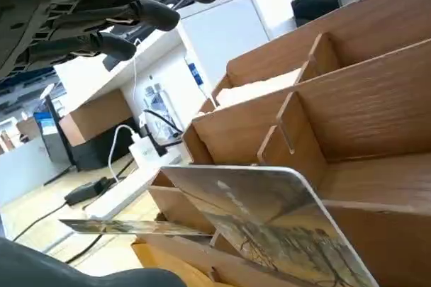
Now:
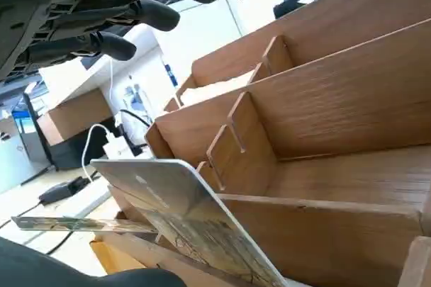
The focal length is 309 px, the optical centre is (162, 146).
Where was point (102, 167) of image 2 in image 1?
[176, 173]
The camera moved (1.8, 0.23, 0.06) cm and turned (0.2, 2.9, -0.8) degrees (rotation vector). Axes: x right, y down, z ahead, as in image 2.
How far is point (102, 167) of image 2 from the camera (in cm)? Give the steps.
In image 1: (176, 173)
Lens distortion: small
Without the rotation = (176, 173) rotated by (-0.2, -2.9, 0.8) degrees = (160, 174)
Shift in x = 160 - 102 = 58 px
Pixels from centre = 160 - 162 = -2 px
Depth = (focal length * move right - pixels from centre * move ahead) / shift = (309 * 1.8 - (-2) * 0.06) / 58 = (556.2 - (-0.12)) / 58 = 556.32 / 58 = 9.6 cm
